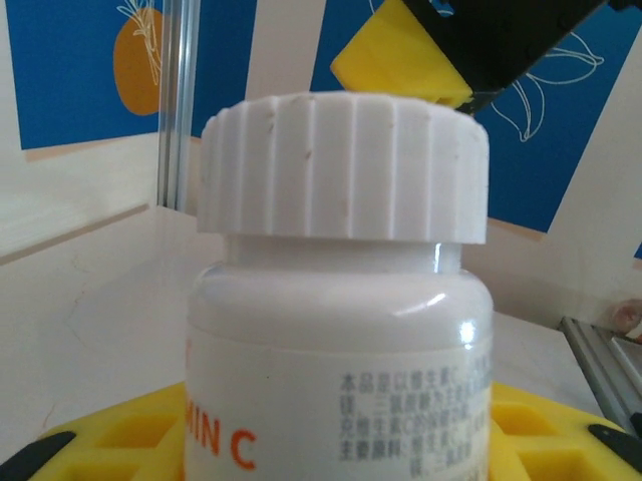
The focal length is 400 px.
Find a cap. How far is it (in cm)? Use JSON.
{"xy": [337, 164], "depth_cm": 4.1}
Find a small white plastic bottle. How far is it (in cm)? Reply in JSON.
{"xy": [339, 336], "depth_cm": 3.9}
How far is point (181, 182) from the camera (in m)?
0.743
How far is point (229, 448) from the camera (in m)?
0.042
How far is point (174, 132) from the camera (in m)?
0.701
